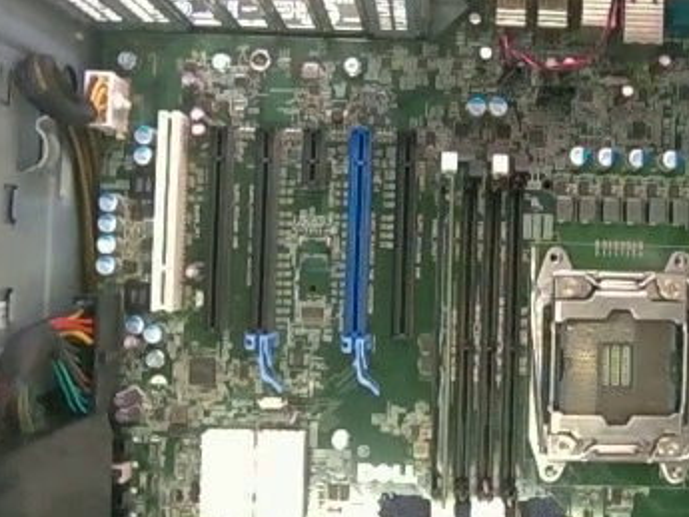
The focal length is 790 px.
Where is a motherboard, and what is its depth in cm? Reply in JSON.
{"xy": [468, 280], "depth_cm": 35.1}
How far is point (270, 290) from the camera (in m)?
0.344
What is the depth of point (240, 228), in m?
0.351
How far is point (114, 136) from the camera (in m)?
0.350
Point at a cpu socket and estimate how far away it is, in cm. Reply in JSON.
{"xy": [620, 342], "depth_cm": 35.0}
